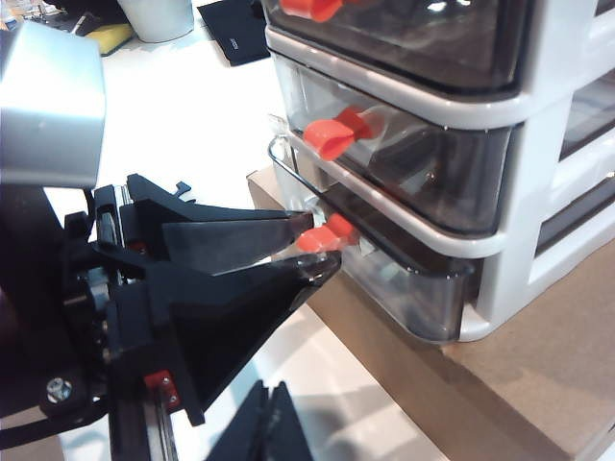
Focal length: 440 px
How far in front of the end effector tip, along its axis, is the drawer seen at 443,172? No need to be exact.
About 0.07 meters

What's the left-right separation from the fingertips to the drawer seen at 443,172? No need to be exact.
Right 0.05 meters

